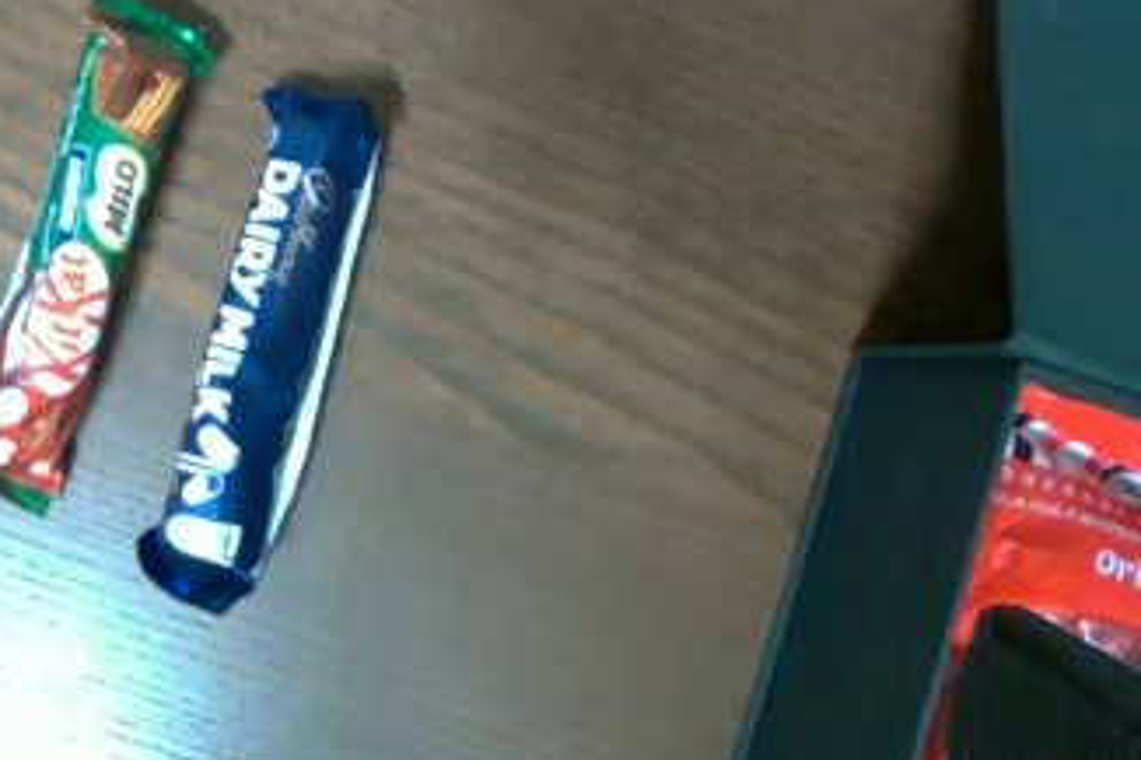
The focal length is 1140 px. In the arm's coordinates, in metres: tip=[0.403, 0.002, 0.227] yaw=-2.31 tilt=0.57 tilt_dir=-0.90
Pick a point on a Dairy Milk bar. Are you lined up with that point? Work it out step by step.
Dairy Milk bar: pixel (264, 387)
Where the gripper would land: (332, 458)
Error right in the image ≈ -0.020 m
Error up in the image ≈ 0.020 m
Image right, in the arm's axes = (cos(yaw), sin(yaw)) = (cos(-2.31), sin(-2.31)) = (-0.674, -0.739)
Image up, in the arm's axes = (-sin(yaw), cos(yaw)) = (0.739, -0.674)
Move = error right × image right + error up × image up = -0.020 × (-0.674, -0.739) + 0.020 × (0.739, -0.674) = (0.028, 0.001) m
Goal = tip + move = (0.403, 0.002) + (0.028, 0.001) = (0.431, 0.003) m
Distance to move = √(0.028² + 0.001²) = 0.028 m
Lined up (within 0.02 m)? 0.028 ≥ 0.02, so no
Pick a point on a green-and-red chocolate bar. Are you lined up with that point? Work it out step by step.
Green-and-red chocolate bar: pixel (82, 257)
Where the gripper would land: (332, 458)
Error right in the image ≈ -0.068 m
Error up in the image ≈ 0.054 m
Image right, in the arm's axes = (cos(yaw), sin(yaw)) = (cos(-2.31), sin(-2.31)) = (-0.674, -0.739)
Image up, in the arm's axes = (-sin(yaw), cos(yaw)) = (0.739, -0.674)
Move = error right × image right + error up × image up = -0.068 × (-0.674, -0.739) + 0.054 × (0.739, -0.674) = (0.086, 0.014) m
Goal = tip + move = (0.403, 0.002) + (0.086, 0.014) = (0.489, 0.016) m
Distance to move = √(0.086² + 0.014²) = 0.087 m
Lined up (within 0.02 m)? 0.087 ≥ 0.02, so no
